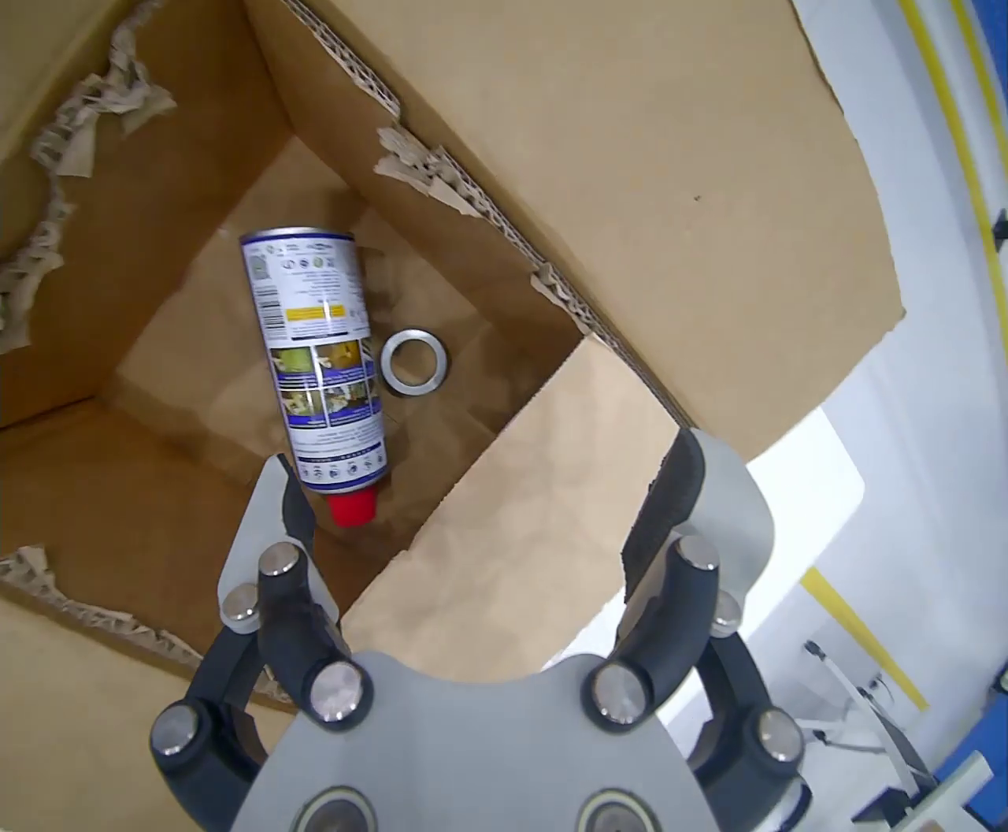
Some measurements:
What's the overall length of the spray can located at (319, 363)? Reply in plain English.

Somewhere around 20.0 centimetres.

